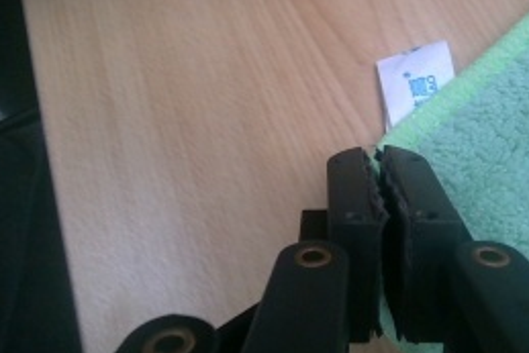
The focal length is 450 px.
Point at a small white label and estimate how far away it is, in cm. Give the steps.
Pixel: (417, 72)
Endpoints: (385, 94), (452, 70)
Size in pixels = √((452 - 385)² + (94 - 70)²) = 71 px
Real size ≈ 2.0 cm
Depth = focal length × real size / size in pixels = 450 × 2.0 / 71 = 12.7 cm
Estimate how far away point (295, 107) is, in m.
0.13
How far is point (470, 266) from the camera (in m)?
0.07
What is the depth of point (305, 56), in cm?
13.4
